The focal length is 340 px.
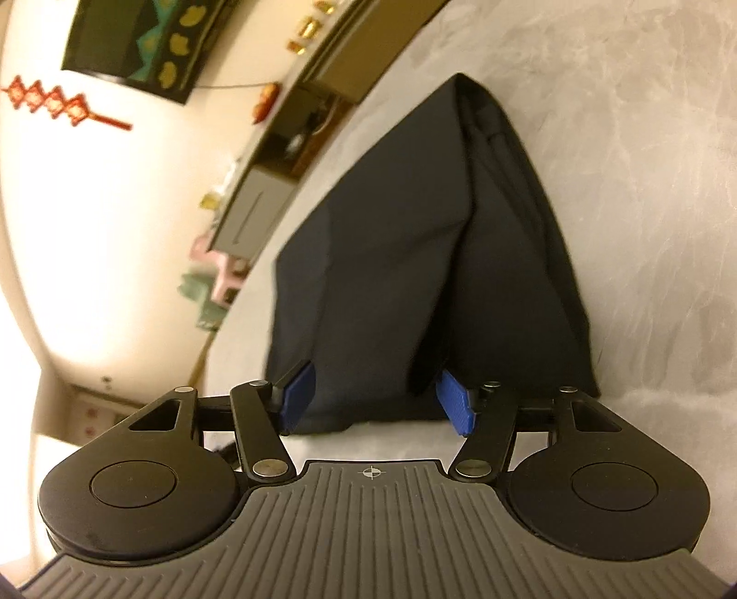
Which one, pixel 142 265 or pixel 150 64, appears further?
pixel 142 265

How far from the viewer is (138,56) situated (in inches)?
40.22

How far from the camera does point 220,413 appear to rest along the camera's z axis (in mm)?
81

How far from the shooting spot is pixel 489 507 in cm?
5.0

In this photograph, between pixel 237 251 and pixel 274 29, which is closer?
pixel 274 29

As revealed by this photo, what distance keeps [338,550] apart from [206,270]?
2.805 meters

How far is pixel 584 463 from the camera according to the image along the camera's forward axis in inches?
2.15

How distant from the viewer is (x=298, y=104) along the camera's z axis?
144.9cm

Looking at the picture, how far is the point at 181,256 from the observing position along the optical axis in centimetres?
231.2

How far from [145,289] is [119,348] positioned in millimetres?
1320

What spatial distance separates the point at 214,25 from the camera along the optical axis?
1.064 meters

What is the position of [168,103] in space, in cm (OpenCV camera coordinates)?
(-110.6, -101.8, 137.6)

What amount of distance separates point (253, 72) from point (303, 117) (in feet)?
1.198

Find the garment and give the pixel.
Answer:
(415, 254)

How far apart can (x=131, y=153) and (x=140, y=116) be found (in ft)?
0.887

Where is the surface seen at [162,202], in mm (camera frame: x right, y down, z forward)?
(-1399, -605, 1890)

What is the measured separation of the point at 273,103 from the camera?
1.391 m

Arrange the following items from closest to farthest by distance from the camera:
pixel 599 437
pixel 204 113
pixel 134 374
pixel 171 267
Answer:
1. pixel 599 437
2. pixel 204 113
3. pixel 171 267
4. pixel 134 374
